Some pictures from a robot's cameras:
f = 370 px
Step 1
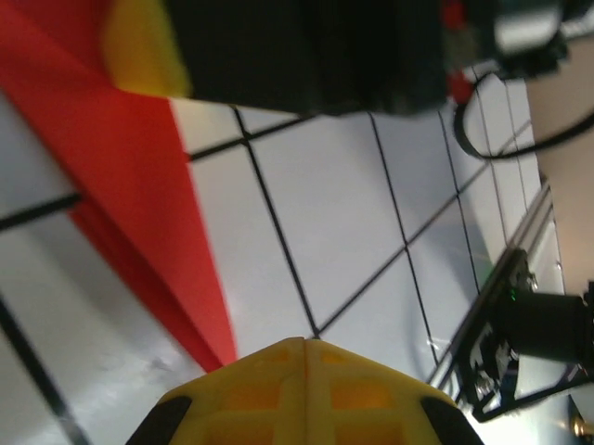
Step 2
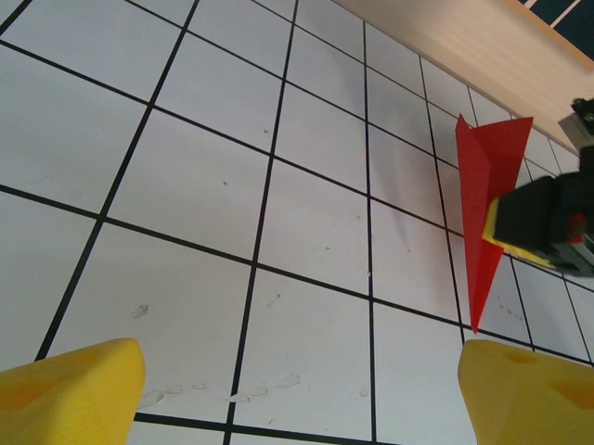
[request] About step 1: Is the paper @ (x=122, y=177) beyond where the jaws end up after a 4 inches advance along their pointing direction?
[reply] No
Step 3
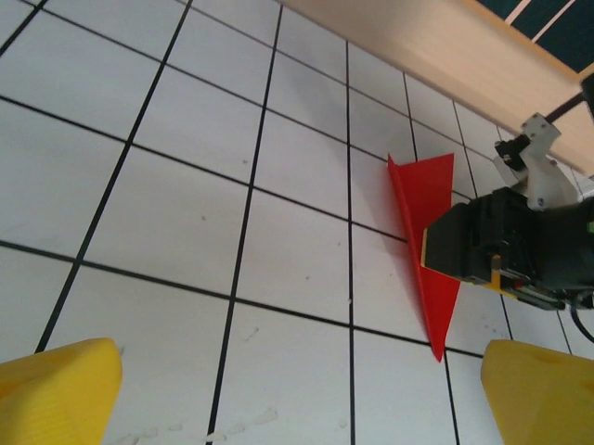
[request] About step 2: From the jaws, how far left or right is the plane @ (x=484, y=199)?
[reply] Right by 5.9 inches
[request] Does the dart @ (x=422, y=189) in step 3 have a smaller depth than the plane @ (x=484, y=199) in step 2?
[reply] No
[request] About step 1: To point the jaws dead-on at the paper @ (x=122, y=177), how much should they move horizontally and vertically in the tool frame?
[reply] Left by 2.3 inches; up by 1.3 inches
